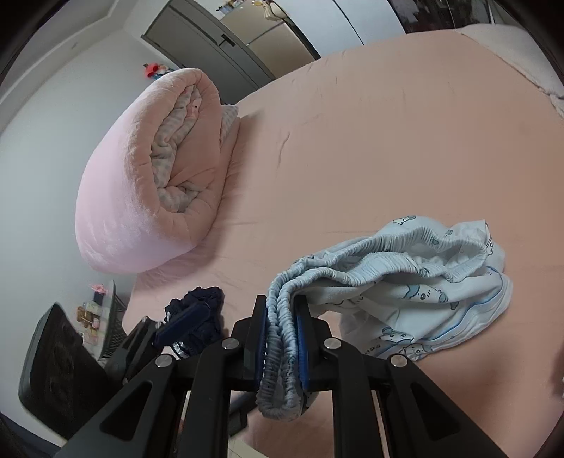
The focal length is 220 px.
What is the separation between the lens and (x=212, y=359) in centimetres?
6.9

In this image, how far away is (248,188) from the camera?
1.609ft

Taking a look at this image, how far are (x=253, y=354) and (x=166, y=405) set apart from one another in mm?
39

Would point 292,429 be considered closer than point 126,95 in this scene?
Yes

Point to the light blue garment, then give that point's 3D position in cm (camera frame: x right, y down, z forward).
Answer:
[423,292], at (10.7, 3.5, 13.5)

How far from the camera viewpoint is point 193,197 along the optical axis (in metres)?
0.502

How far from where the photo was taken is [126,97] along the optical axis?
4.746 ft

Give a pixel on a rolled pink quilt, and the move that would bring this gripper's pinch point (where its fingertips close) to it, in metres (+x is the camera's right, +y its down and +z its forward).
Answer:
[152,176], offset (-0.257, -0.174, 0.236)

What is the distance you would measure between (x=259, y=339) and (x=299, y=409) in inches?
1.63

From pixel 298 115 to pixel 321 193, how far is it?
1.128 feet

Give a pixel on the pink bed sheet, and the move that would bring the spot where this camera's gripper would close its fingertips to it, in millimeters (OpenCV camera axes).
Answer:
(353, 141), offset (133, -228, 222)

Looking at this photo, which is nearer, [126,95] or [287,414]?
[287,414]

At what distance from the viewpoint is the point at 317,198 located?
34.0 centimetres

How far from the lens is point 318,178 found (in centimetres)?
36.1

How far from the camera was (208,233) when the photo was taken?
50.4 cm

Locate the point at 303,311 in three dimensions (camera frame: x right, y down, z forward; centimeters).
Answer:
(1.2, 3.3, 10.4)

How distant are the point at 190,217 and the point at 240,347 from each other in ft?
1.429

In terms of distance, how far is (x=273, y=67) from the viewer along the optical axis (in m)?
1.523

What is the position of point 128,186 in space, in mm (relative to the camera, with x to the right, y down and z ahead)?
(-293, -114, 334)

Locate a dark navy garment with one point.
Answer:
(197, 314)

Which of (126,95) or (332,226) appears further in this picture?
(126,95)
